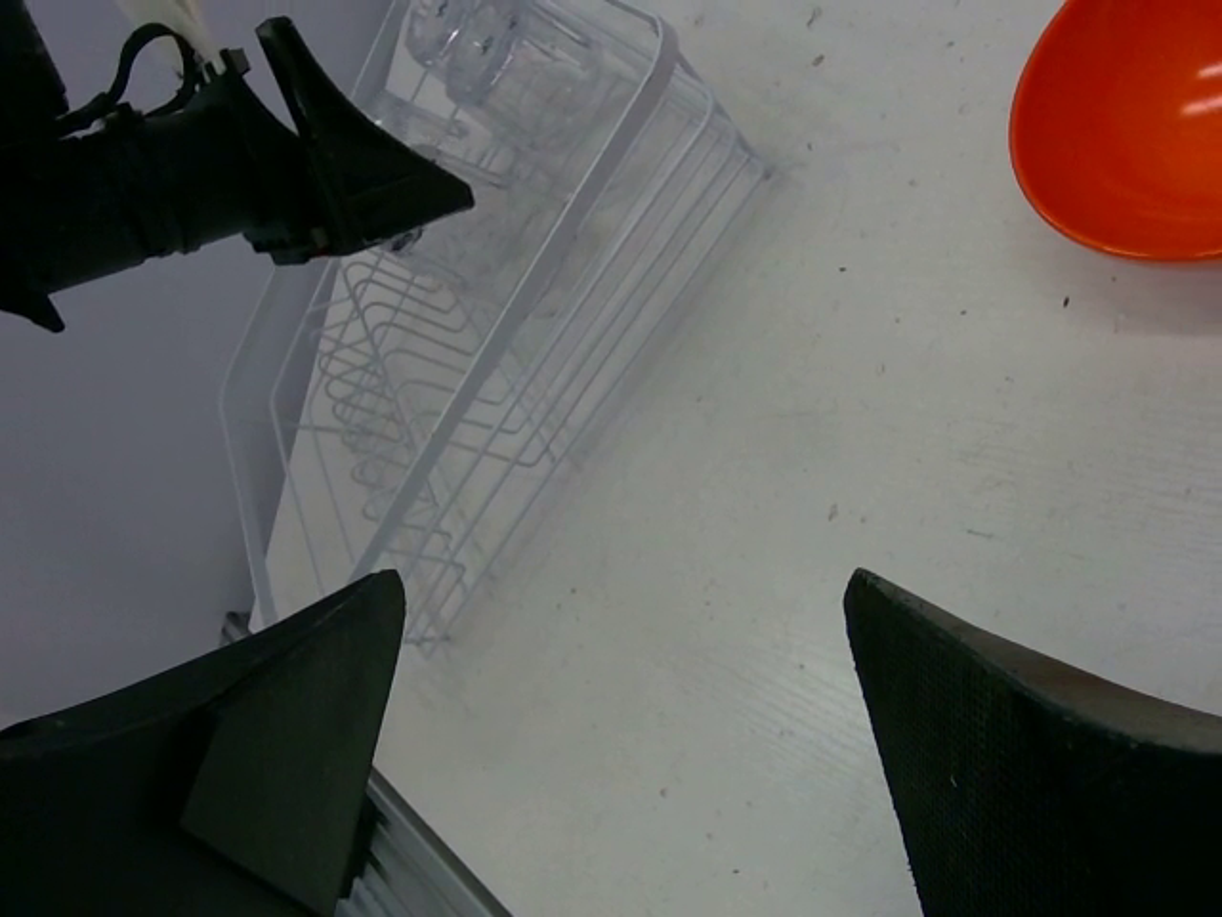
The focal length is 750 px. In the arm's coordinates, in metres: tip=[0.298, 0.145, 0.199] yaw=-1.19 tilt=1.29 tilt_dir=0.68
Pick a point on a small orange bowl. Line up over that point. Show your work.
Small orange bowl: pixel (1117, 100)
Going straight down, the gripper lands at: (982, 620)
Error right in the image ~ 0.079 m
Error up in the image ~ 0.158 m
Image right, in the arm's axes = (cos(yaw), sin(yaw)) = (cos(-1.19), sin(-1.19)) = (0.372, -0.928)
Image up, in the arm's axes = (-sin(yaw), cos(yaw)) = (0.928, 0.372)
Move = error right * image right + error up * image up = 0.079 * (0.372, -0.928) + 0.158 * (0.928, 0.372) = (0.176, -0.015) m
Goal = tip + move = (0.298, 0.145) + (0.176, -0.015) = (0.474, 0.130) m
Length of the move = sqrt(0.176**2 + (-0.015)**2) = 0.177 m
Lined up already (within 0.02 m)? 0.177 >= 0.02, so no
